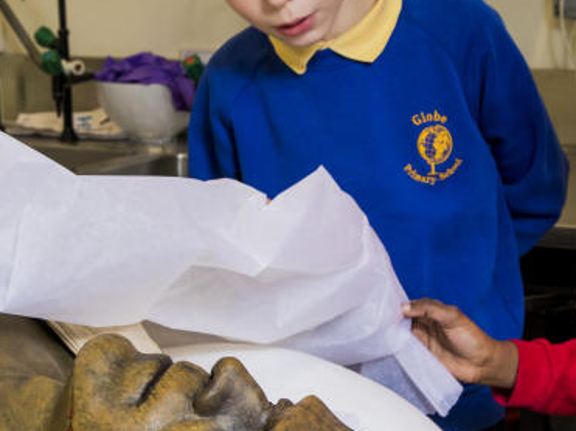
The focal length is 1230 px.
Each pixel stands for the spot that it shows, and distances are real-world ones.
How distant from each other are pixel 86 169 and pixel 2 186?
5.36ft

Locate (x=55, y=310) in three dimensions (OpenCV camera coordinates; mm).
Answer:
(-190, 78, 1007)

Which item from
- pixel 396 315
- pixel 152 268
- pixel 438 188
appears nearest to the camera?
pixel 152 268

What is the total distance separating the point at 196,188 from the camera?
102 cm

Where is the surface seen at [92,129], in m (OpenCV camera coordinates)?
(-0.44, -0.19, 2.81)

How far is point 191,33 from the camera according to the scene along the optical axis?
118 inches

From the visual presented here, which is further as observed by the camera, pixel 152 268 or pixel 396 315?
pixel 396 315

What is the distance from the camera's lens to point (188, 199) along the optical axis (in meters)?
1.01

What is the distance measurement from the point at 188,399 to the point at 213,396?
2cm

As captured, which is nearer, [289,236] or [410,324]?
[289,236]

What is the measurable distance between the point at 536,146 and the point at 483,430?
39cm

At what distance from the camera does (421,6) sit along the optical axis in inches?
61.0

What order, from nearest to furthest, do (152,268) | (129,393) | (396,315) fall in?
(129,393), (152,268), (396,315)

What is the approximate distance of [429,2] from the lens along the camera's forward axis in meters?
1.56

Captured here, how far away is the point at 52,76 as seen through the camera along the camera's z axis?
9.58ft

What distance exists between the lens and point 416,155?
151 centimetres

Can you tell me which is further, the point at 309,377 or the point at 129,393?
the point at 309,377

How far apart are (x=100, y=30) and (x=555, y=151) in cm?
168

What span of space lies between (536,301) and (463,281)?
28.5 inches

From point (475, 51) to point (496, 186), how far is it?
172 millimetres

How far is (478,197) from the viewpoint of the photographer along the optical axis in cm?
153

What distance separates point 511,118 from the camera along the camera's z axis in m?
1.58

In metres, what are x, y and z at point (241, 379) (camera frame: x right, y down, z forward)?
(-0.03, 0.11, 0.85)
